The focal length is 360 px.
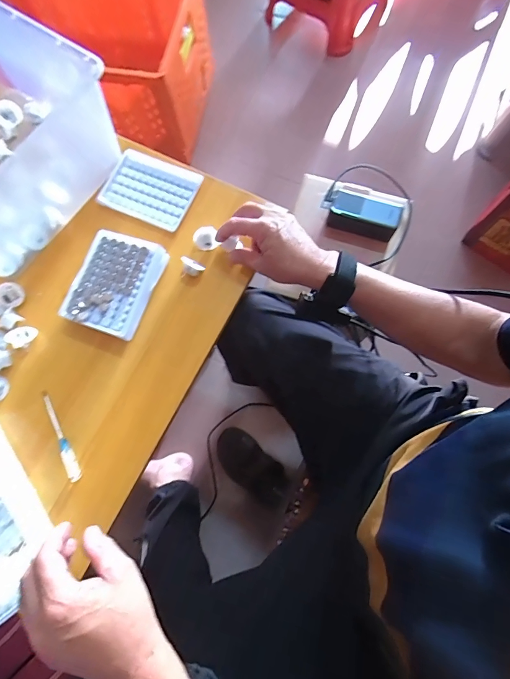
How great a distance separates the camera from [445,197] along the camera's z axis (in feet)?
3.992

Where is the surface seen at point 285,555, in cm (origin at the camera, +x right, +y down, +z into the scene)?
(4.5, 31.6, 53.2)

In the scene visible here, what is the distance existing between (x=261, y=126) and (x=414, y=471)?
1258 mm

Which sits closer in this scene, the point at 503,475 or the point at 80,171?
the point at 503,475

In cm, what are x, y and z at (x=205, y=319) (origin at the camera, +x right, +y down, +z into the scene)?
(-6.8, -2.7, 49.4)

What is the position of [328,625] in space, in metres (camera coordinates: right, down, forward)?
(0.096, 0.375, 0.476)

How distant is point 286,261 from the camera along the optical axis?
1.450 ft

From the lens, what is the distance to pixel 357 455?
533 millimetres

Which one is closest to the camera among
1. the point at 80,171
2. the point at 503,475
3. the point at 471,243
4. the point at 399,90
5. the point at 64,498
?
the point at 503,475

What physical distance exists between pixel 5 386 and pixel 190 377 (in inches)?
9.40

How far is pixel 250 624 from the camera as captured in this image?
1.544 feet

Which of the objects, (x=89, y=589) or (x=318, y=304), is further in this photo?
(x=318, y=304)

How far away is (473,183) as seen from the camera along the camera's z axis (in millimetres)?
1151

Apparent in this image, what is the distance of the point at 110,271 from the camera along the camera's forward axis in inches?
18.91

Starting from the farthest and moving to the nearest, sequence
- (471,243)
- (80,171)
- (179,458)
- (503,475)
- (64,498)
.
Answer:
(471,243), (179,458), (80,171), (64,498), (503,475)

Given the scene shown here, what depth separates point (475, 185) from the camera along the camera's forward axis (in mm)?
1152

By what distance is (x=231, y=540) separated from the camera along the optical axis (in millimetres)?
835

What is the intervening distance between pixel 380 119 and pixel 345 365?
1240 mm

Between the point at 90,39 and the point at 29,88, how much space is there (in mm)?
752

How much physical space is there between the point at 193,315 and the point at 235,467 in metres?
0.518

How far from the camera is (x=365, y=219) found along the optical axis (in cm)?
66.2

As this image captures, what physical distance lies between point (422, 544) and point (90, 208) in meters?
0.573
